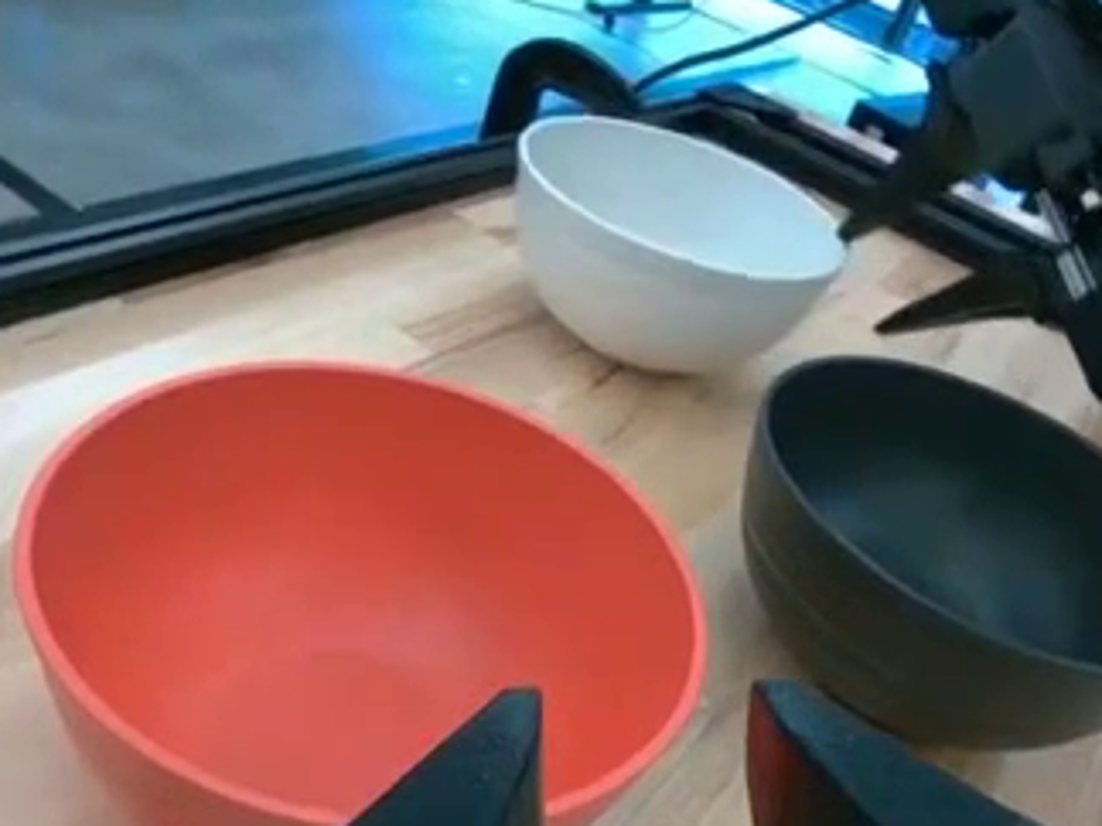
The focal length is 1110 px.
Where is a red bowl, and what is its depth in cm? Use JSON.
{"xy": [342, 602], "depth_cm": 30.9}
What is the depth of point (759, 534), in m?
0.326
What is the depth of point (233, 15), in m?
3.412
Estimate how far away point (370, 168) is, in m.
0.546
